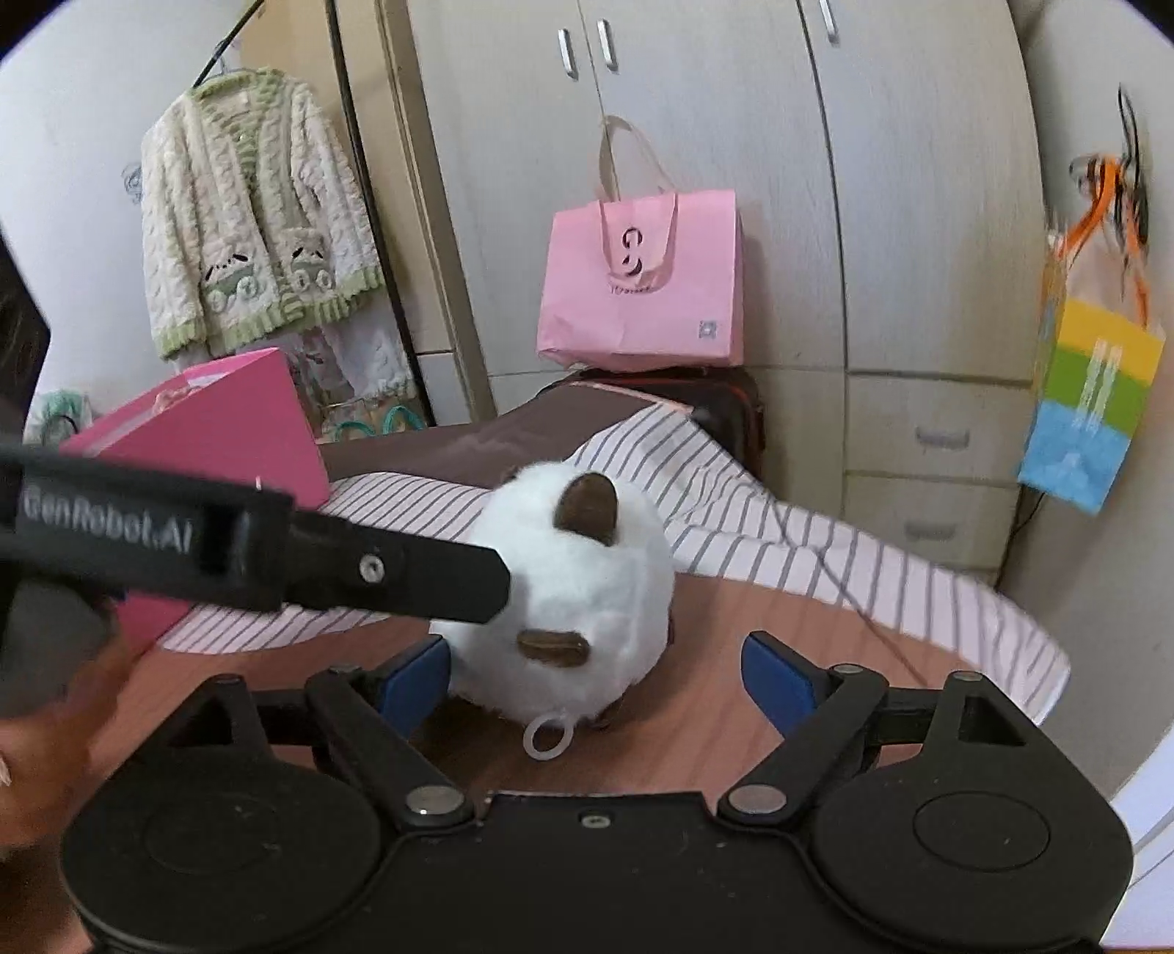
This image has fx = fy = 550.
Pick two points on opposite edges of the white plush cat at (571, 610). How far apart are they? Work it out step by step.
Actual span: about 6.4 cm
Edges: (470, 530), (648, 672)
Span in the image = sqrt((648 - 470)^2 + (672 - 530)^2) = 228 px
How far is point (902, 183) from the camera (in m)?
0.603
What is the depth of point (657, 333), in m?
0.750
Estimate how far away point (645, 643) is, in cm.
14.2
